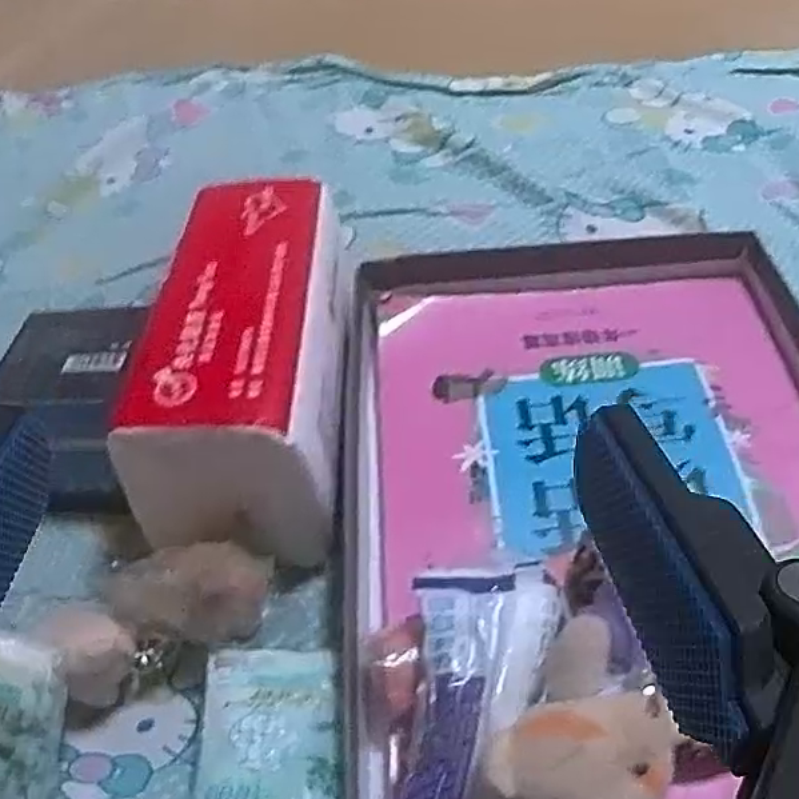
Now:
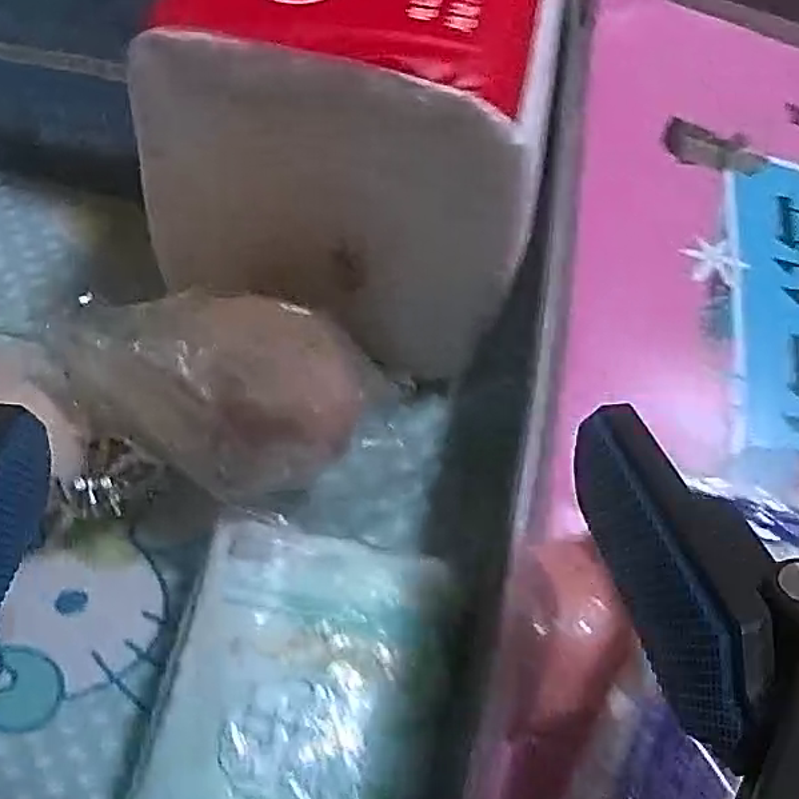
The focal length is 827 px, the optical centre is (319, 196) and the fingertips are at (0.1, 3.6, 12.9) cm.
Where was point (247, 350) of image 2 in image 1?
[201, 568]
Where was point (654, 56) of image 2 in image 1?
[424, 338]
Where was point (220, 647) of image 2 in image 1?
[220, 708]
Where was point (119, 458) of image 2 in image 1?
[155, 645]
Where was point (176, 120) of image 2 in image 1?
[136, 468]
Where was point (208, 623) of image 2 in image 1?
[212, 701]
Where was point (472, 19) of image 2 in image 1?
[259, 389]
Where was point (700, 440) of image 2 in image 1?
[474, 561]
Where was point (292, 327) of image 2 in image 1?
[222, 552]
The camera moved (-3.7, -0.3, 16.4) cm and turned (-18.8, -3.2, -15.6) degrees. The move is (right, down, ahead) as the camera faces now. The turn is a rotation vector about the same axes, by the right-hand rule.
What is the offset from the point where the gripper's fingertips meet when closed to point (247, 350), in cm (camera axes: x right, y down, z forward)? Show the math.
Same point in image 1: (201, 568)
Lens distortion: too large to triangulate
Estimated depth ~ 14.9 cm
Right of the camera = (x - centre x) * depth / focal length = (247 - 319) * 14.9 / 827 = -1.3 cm
Down from the camera = (y - centre y) * depth / focal length = (350 - 196) * 14.9 / 827 = 2.8 cm
From the fingertips = (right, down, depth) - fingertips = (-1.3, 2.8, 14.9) - (0.1, 3.6, 12.9) = (-1.4, -0.8, 2.0) cm
If I closed now, would that point be between the fingertips? no
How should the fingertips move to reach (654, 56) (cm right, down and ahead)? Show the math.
Same point in image 1: (424, 338)
Lens distortion: too large to triangulate
Estimated depth ~ 25.3 cm
Right of the camera ~ 11.0 cm
Down from the camera ~ -4.6 cm
From the fingertips = (right, down, depth) - fingertips = (11.0, -4.6, 25.3) - (0.1, 3.6, 12.9) = (10.9, -8.2, 12.4) cm
If I closed now, would that point be between the fingertips? no
